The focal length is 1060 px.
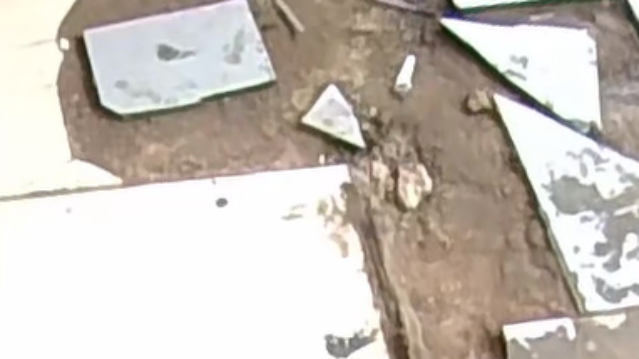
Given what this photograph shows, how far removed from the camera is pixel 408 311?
979 millimetres

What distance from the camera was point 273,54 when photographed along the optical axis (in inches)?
45.33

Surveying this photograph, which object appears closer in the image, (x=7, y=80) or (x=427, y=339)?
(x=427, y=339)

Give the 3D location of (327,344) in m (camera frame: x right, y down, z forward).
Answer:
(0.007, 0.148, 0.951)

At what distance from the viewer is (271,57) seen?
1149 millimetres

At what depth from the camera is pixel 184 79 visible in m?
1.119

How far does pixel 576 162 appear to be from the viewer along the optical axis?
1.076m

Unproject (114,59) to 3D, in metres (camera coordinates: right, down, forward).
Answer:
(-0.218, -0.129, 1.125)

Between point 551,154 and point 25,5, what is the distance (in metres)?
0.584

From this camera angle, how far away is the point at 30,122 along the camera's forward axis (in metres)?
1.079

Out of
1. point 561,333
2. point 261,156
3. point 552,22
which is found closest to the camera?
point 561,333

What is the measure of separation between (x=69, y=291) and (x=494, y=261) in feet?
1.304

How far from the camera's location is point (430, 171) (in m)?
1.077

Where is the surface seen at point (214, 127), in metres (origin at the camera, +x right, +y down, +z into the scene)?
(-0.108, -0.054, 1.096)

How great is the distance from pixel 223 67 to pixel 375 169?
198mm

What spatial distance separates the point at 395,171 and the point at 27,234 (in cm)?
36.8

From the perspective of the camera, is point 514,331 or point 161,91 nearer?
point 514,331

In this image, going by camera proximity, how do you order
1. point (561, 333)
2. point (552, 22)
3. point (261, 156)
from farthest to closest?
point (552, 22) → point (261, 156) → point (561, 333)

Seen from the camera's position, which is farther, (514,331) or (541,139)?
(541,139)

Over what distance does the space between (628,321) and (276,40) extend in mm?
461

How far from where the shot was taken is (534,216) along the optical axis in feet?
3.418

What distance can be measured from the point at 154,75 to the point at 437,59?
29.9cm

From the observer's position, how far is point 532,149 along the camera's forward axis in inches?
42.87
